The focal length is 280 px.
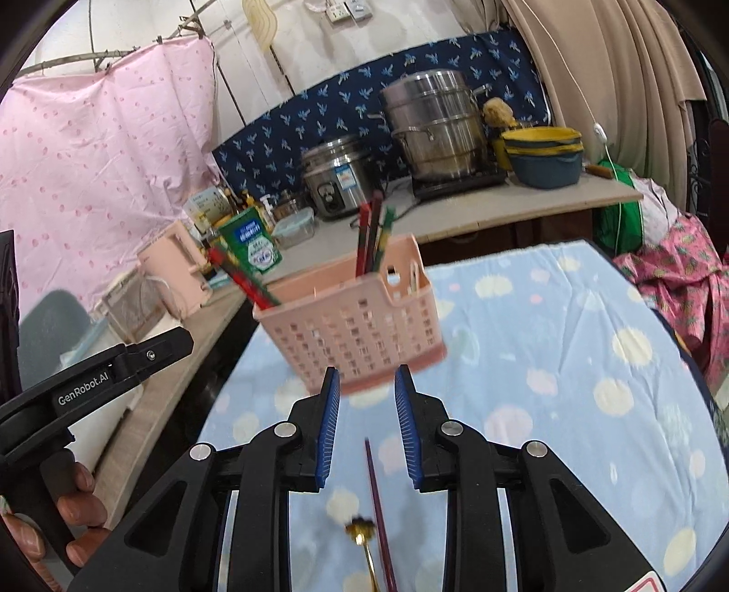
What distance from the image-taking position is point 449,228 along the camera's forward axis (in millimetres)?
579

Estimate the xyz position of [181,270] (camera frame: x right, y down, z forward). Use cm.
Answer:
(-50.7, -9.7, 64.9)

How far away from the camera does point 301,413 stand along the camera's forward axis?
0.089 meters

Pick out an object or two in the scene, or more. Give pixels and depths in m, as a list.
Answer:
- gold spoon (362, 542): 0.187 m
- dark purple chopstick (376, 501): 0.219 m
- pink perforated utensil holder (356, 319): 0.284 m

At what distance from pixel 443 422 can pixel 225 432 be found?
381 mm

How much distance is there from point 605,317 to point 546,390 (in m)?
0.147

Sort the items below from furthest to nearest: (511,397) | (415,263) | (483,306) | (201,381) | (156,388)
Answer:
(201,381) → (156,388) → (483,306) → (415,263) → (511,397)

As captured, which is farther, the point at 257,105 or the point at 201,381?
the point at 257,105

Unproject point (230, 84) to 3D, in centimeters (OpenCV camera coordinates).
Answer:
(-65.6, -106.6, 92.3)

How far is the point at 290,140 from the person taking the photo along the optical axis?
3.338 feet

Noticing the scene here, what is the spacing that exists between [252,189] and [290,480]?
1380mm

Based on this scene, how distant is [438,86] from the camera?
549 millimetres

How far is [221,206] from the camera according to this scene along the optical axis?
1.120 meters

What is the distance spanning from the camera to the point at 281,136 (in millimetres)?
1008

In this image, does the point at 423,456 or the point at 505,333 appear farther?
the point at 505,333

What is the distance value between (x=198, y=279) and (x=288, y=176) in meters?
0.680

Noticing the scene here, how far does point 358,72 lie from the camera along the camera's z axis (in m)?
0.806

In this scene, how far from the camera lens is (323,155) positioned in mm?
800
